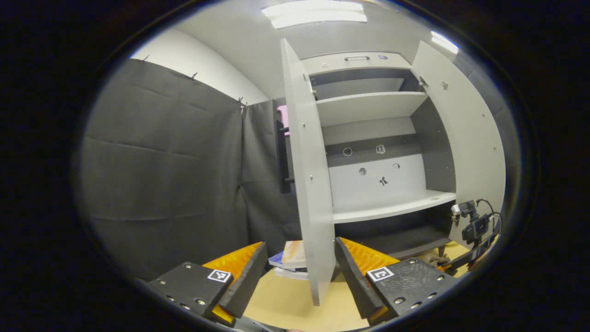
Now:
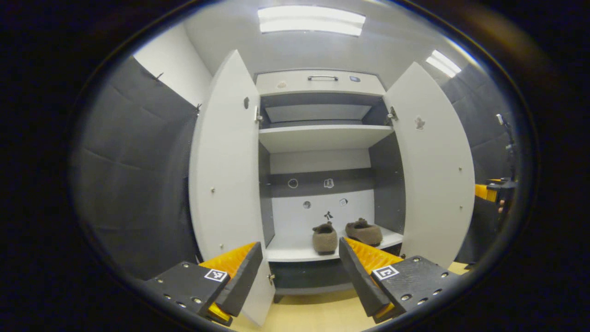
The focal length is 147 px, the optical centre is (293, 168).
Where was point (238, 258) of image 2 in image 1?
on the gripper
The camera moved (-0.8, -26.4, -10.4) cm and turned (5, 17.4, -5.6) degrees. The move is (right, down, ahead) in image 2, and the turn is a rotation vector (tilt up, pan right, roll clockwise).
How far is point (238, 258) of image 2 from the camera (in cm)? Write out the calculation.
Match in image 1: it moves with the camera, so can't triangulate
Estimated depth: about 9.9 cm
